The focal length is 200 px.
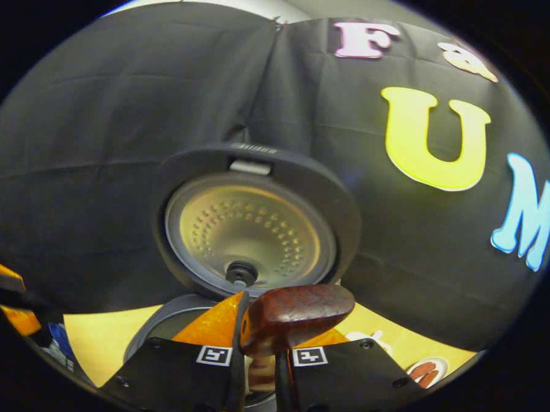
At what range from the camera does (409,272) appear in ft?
1.33

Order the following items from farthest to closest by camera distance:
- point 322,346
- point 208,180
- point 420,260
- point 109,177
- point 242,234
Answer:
point 109,177
point 420,260
point 242,234
point 208,180
point 322,346

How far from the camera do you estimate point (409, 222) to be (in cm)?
41.0

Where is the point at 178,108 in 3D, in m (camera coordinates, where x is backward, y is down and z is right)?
(-0.562, -0.411, -0.343)

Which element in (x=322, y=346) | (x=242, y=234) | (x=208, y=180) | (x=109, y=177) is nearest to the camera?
(x=322, y=346)

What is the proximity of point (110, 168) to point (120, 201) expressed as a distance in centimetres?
14.8

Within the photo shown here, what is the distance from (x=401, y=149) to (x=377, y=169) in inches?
3.63

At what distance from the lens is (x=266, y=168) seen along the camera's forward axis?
137mm

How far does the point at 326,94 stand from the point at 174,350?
0.68 meters

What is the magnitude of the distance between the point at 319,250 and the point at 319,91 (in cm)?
57.8

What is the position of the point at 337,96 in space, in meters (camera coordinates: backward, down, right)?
(-0.480, -0.377, 0.195)

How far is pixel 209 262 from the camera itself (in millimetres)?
220

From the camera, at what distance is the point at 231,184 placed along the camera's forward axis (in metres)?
0.15

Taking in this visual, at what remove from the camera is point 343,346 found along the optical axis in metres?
0.06

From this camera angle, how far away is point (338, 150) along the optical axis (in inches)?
20.19

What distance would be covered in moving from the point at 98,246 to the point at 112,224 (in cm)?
14.4

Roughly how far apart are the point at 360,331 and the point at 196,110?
3.173 ft

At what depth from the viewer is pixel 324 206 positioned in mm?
147

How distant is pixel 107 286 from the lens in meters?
0.59

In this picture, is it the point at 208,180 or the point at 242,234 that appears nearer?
the point at 208,180

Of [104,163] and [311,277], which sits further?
[104,163]

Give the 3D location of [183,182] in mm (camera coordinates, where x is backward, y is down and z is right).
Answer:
(-153, -24, -78)

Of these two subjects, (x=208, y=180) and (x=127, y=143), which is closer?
(x=208, y=180)
